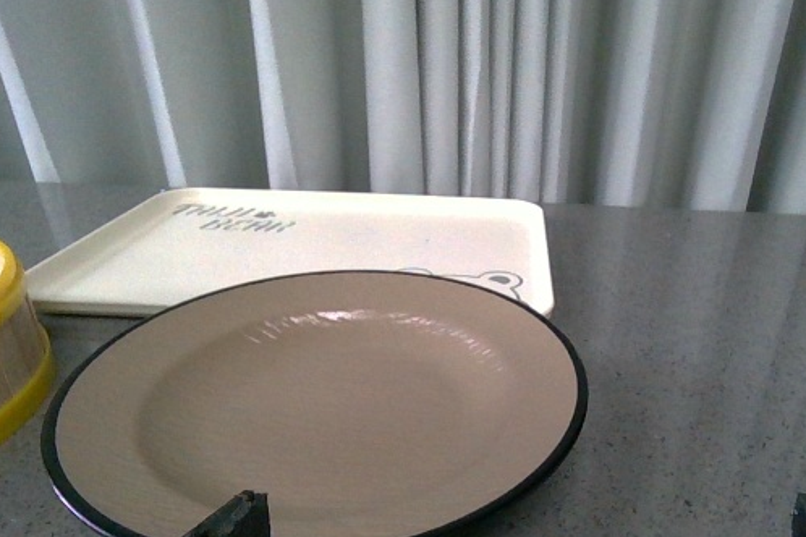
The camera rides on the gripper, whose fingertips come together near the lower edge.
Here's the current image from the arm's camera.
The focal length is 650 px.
From the camera, how far is the plate located at <394, 403>?

31.8 cm

Which direction, left or right, aligns the end effector with the plate located at <394, 403>?

left

